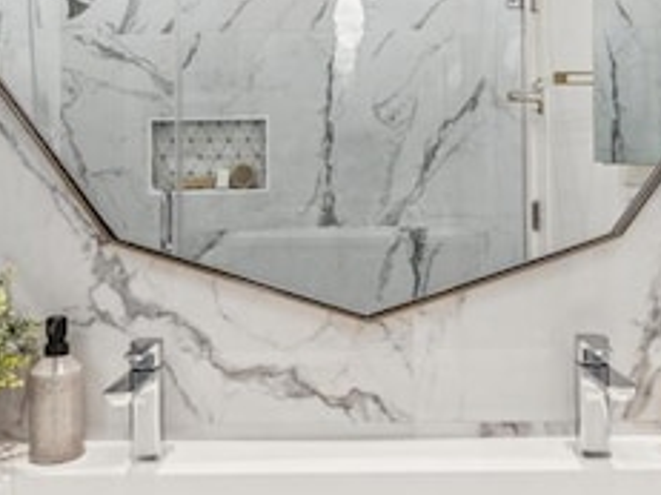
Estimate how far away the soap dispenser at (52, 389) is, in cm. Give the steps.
Edges: (56, 313), (55, 465)
Actual size: about 17.6 cm
Apparent size = sqrt((56 - 55)^2 + (465 - 313)^2) = 152 px
Focal length: about 940 px
Depth = focal length * actual size / apparent size = 940 * 17.6 / 152 = 108.8 cm
